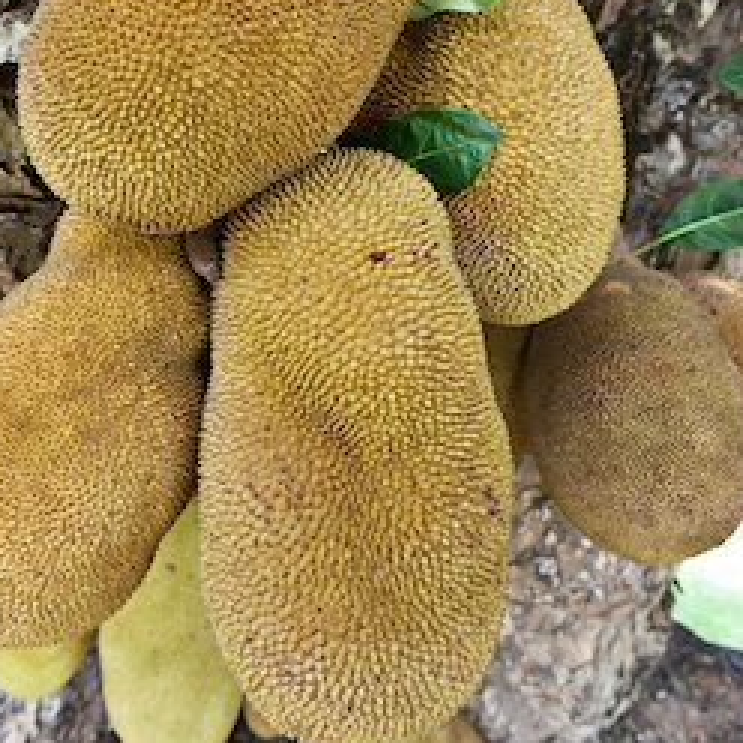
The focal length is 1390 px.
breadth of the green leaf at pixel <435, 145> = 55 mm
